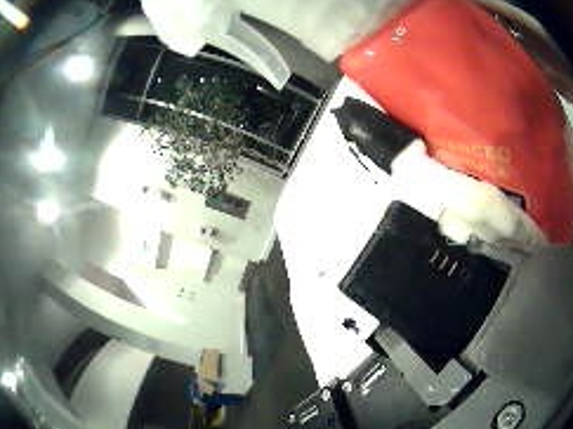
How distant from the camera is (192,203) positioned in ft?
9.465

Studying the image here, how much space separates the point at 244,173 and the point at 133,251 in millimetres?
2771

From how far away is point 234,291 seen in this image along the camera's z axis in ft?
12.674

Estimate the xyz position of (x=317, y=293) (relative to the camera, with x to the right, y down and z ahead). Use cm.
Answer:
(6.8, 17.6, 37.9)

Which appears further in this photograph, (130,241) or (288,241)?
(130,241)

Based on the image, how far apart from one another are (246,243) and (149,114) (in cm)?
298.6

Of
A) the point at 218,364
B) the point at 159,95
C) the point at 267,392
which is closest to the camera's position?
the point at 267,392

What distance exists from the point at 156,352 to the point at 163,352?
0.139m

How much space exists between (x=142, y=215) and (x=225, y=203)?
1572 millimetres

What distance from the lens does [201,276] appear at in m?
3.669

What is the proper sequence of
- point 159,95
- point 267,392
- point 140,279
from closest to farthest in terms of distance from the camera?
point 267,392
point 159,95
point 140,279

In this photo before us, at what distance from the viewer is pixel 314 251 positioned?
1.529 ft

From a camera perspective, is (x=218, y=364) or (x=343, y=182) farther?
(x=218, y=364)

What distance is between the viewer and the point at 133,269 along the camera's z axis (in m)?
3.023

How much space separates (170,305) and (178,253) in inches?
44.72

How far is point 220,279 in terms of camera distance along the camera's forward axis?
371.9 centimetres

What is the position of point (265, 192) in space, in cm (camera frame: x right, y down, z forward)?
(-36.2, -38.7, 311.2)

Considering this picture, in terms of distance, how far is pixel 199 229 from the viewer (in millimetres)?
2939

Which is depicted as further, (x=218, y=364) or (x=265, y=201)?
(x=265, y=201)

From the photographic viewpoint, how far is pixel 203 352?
1.948m

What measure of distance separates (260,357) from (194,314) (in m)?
2.051

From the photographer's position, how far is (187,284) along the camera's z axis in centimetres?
347.6

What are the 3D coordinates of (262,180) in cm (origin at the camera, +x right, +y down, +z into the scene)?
(-39.5, -57.8, 304.3)
